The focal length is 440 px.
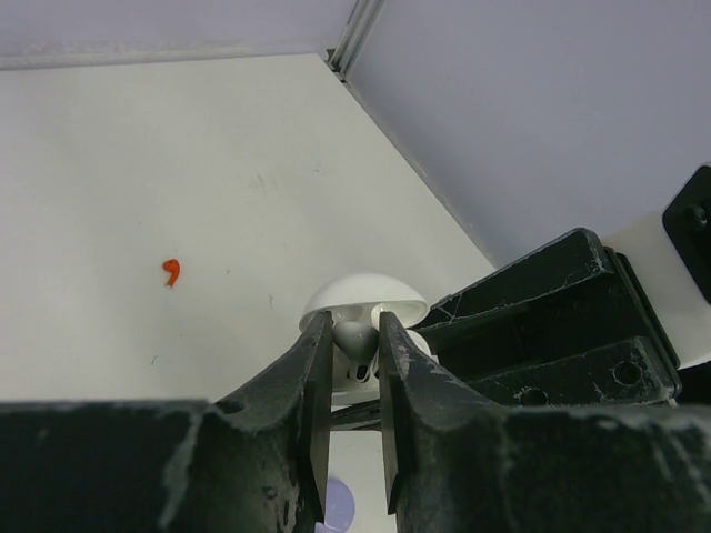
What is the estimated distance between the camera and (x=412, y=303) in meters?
0.155

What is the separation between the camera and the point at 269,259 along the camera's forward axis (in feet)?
1.713

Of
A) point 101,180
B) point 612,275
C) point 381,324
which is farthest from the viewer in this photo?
point 101,180

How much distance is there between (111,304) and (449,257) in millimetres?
458

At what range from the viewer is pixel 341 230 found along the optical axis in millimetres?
599

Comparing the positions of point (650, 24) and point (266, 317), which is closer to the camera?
point (266, 317)

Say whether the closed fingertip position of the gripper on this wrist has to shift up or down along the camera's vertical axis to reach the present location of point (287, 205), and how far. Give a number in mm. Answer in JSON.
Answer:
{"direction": "up", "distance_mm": 99}

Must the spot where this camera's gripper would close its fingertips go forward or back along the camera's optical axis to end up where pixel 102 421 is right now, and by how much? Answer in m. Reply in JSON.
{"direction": "back", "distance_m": 0.115}

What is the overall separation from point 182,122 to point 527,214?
539 mm

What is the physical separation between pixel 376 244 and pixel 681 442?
1.912ft

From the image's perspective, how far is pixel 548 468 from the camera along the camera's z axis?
3.1cm

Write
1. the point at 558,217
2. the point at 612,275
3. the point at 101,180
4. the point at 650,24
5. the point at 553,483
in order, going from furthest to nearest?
the point at 558,217
the point at 650,24
the point at 101,180
the point at 612,275
the point at 553,483

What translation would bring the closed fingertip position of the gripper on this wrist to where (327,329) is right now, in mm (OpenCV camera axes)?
(-9, 1, -15)

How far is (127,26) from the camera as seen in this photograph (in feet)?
1.802

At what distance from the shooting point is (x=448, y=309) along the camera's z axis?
0.178 m

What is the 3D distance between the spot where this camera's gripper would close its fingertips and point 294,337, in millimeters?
348

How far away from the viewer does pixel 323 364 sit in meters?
0.124

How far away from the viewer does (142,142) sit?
527mm

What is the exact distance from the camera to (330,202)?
618 mm

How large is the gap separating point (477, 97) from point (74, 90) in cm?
56.7

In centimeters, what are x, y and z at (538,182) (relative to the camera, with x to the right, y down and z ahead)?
(27.6, -13.0, 67.8)

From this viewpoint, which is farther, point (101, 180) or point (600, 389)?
point (101, 180)

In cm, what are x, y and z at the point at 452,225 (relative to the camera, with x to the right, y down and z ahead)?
(14.9, -6.5, 71.4)

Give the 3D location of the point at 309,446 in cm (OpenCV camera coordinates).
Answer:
(-1.1, 3.9, 9.3)

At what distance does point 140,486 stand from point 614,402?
0.516ft

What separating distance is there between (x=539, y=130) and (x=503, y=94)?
79mm

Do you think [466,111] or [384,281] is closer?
[384,281]
